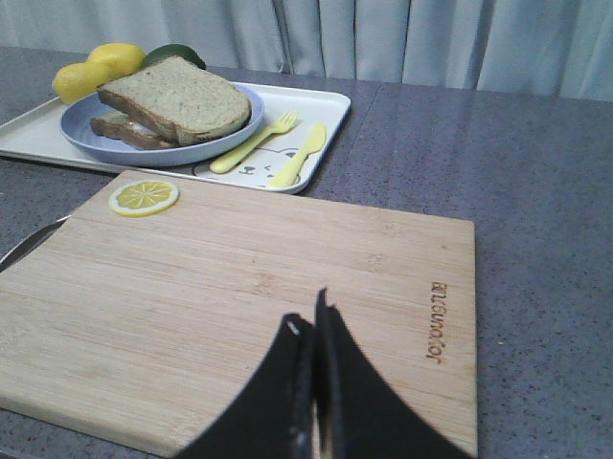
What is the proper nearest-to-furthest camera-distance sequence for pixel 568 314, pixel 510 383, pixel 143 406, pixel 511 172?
pixel 143 406 < pixel 510 383 < pixel 568 314 < pixel 511 172

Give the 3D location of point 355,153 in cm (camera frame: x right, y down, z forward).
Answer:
(5.8, -7.3, 52.5)

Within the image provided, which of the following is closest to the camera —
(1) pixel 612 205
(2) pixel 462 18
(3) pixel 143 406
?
(3) pixel 143 406

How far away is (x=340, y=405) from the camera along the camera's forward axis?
7.4 cm

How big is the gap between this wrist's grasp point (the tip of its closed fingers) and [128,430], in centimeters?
17.4

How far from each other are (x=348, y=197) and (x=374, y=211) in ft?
0.180

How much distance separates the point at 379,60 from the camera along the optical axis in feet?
2.342

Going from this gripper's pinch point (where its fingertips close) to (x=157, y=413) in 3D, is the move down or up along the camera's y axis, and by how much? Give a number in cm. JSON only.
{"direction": "down", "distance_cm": 7.0}

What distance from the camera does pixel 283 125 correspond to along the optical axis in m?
0.564

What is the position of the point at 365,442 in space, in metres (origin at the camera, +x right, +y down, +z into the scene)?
(0.008, 0.030, 0.064)

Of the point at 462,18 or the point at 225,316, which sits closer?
the point at 225,316

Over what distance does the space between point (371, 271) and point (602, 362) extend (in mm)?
153

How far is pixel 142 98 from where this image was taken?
483mm

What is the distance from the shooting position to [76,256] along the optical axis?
35.3 centimetres

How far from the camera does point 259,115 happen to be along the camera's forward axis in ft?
1.726

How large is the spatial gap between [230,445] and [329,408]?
0.058ft

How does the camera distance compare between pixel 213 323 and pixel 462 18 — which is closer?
pixel 213 323

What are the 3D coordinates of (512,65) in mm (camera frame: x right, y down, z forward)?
(293, -215, 666)

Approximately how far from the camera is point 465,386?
0.261 meters

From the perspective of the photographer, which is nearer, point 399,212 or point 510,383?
point 510,383

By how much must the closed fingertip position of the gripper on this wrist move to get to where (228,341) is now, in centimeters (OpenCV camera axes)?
(-4.9, 4.3, 17.1)

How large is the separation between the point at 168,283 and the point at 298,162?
8.38 inches

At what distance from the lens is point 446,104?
0.642 m

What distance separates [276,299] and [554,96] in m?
0.557

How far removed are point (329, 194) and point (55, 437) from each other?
29.0 centimetres

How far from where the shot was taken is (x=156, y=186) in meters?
0.427

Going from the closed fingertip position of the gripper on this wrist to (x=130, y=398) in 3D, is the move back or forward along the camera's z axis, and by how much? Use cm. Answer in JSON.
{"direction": "forward", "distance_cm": 14.0}
